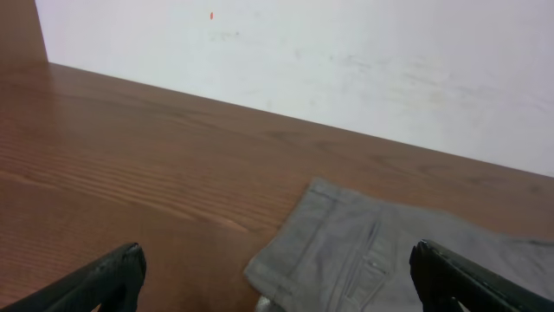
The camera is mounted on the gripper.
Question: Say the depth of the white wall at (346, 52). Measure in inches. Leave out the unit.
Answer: 20.6

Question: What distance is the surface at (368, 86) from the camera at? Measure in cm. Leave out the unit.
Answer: 55.3

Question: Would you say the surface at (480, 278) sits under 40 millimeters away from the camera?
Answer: No.

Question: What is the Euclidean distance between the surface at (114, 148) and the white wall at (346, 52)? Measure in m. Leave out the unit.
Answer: 0.424

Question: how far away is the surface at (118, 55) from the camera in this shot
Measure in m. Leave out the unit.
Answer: 0.561

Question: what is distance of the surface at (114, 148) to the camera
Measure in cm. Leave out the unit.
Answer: 39.9

